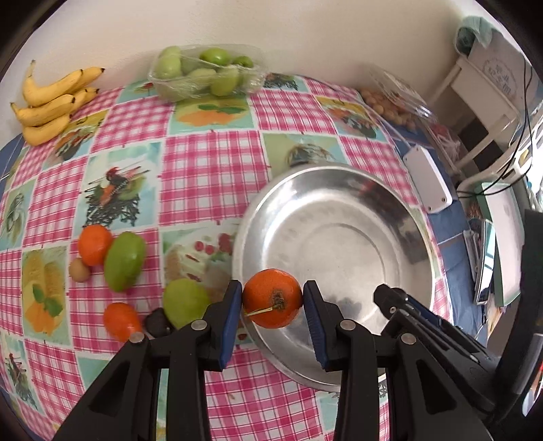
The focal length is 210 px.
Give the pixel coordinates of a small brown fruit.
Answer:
(79,269)

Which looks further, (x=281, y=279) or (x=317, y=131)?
(x=317, y=131)

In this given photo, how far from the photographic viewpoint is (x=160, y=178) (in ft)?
0.666

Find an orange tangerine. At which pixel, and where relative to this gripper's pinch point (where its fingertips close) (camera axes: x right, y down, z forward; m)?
(271, 297), offset (0.001, 0.000, -0.020)

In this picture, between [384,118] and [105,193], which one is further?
[384,118]

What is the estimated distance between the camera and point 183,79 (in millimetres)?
207

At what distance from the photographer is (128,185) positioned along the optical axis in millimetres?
193

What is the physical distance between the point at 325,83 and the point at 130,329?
0.502 metres

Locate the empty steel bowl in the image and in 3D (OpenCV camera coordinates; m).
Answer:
(383,217), at (0.143, -0.020, 0.236)

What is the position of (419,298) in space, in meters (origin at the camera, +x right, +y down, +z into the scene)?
(0.178, 0.077, 0.193)

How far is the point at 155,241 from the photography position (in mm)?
180

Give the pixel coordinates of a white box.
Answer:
[427, 178]

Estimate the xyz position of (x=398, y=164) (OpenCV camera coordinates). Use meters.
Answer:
(0.222, -0.120, 0.298)

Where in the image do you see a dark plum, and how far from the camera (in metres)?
[156,322], 0.139 metres

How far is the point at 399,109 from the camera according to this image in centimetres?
36.7

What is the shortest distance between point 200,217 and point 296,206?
9.9 centimetres

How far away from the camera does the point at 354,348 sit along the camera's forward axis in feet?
0.201

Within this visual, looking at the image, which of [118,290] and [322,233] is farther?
[322,233]

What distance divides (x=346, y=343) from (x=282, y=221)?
0.152m

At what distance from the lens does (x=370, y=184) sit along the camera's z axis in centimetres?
22.5

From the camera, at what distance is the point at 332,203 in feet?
0.760

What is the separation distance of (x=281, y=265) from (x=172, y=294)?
10.2 cm
